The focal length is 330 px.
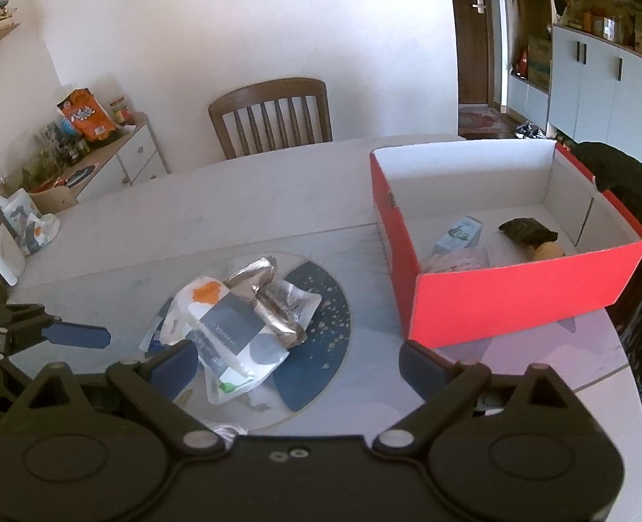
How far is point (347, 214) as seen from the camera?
0.481 meters

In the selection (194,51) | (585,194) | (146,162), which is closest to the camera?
(585,194)

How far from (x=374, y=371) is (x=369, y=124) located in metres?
1.257

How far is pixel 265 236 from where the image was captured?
47.0cm

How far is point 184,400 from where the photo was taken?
0.293 meters

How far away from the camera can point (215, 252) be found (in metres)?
0.459

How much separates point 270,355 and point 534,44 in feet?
9.331

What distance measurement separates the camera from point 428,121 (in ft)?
4.407

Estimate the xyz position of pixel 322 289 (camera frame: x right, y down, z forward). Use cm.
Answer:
(0.2, 3.2, 38.0)

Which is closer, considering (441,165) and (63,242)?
(441,165)

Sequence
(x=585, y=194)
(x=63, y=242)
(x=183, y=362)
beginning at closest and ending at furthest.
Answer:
(x=183, y=362) → (x=585, y=194) → (x=63, y=242)

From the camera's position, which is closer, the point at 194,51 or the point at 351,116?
the point at 194,51

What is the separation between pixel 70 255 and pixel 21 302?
0.490 ft

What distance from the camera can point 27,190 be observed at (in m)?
0.726

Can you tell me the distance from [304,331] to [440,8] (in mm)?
1363

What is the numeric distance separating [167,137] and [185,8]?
1.829 feet

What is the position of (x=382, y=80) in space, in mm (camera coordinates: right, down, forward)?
(260, -734, 1201)

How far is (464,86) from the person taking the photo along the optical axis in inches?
100.02

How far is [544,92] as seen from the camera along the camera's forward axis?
1.882 meters

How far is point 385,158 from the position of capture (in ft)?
1.270

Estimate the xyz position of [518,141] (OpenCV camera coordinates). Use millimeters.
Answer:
(265, -160, 369)

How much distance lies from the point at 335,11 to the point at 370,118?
0.486m

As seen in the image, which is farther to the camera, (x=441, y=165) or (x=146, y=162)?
(x=146, y=162)
